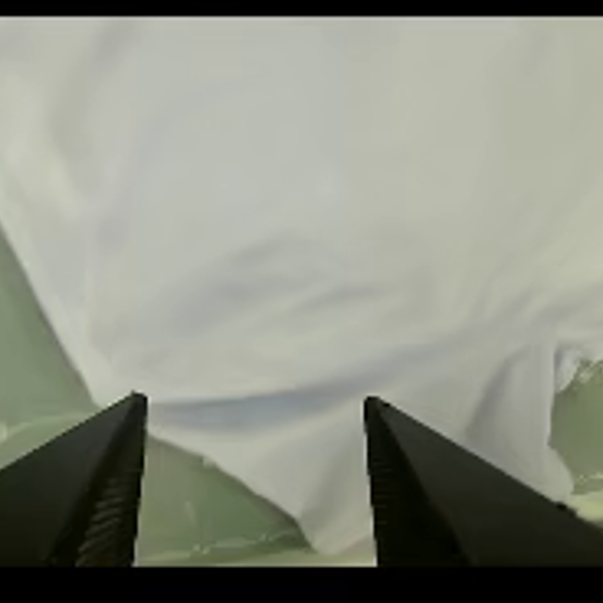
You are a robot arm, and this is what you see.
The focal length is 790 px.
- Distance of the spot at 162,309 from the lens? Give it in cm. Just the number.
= 27.1
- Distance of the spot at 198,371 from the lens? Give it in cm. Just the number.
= 29.8
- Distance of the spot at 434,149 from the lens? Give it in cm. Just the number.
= 26.7
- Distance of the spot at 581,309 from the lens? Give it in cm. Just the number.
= 36.4
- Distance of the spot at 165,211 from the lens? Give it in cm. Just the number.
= 24.4
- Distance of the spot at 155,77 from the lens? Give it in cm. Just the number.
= 21.2
